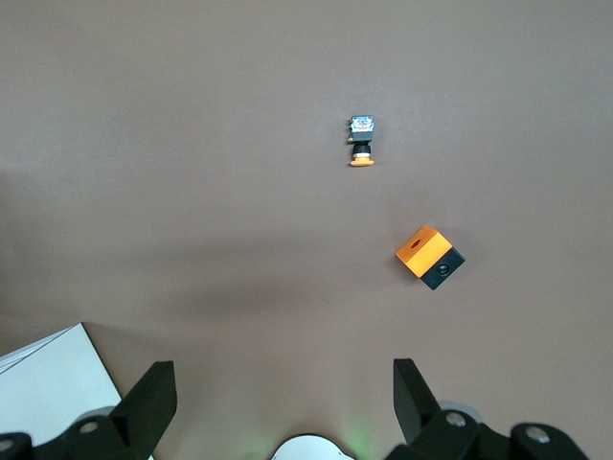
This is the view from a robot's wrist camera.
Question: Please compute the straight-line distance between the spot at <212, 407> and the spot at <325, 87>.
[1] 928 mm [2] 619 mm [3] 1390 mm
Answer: 2

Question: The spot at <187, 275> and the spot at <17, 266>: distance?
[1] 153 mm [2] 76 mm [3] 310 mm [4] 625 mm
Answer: 3

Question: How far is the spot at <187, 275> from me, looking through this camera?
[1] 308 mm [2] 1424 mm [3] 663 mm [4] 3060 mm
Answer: 3

